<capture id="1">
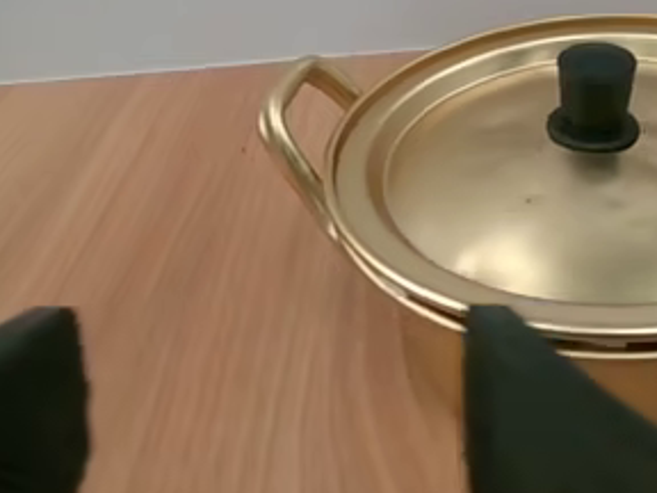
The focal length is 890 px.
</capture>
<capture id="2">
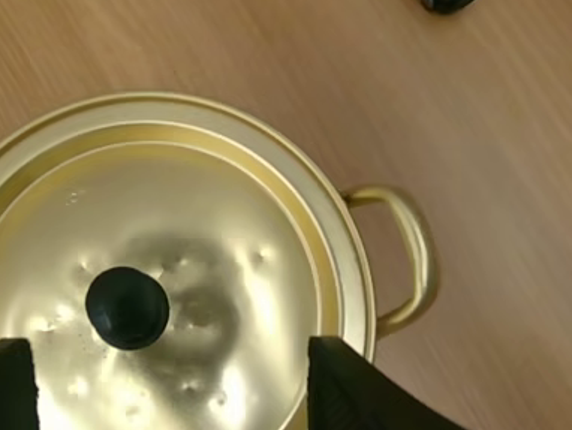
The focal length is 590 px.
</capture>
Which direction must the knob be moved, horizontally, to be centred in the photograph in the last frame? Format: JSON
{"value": "right"}
